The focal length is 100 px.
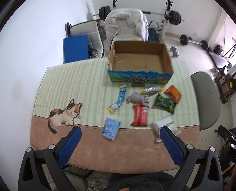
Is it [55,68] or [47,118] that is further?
[55,68]

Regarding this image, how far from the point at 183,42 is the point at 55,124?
2564 millimetres

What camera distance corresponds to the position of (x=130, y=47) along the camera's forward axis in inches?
22.13

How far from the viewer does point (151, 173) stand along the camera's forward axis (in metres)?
0.329

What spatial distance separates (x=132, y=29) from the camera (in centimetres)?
109.4

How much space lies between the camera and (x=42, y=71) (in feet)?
2.074

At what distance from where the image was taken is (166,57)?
0.476 metres

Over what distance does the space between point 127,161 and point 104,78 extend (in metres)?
0.475

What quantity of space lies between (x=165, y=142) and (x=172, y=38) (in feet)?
8.237

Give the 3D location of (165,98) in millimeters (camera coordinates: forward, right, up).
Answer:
(440, 240, -15)

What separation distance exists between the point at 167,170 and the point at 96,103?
0.528 meters

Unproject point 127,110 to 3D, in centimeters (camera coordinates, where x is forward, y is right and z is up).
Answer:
(47.2, 4.7, -7.3)

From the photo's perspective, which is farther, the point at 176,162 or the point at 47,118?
the point at 47,118

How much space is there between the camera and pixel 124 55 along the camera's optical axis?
0.604 meters

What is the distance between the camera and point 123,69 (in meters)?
0.560

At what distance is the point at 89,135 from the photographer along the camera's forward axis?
0.440 meters

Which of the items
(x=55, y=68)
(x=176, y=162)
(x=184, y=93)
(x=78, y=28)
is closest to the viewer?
(x=176, y=162)
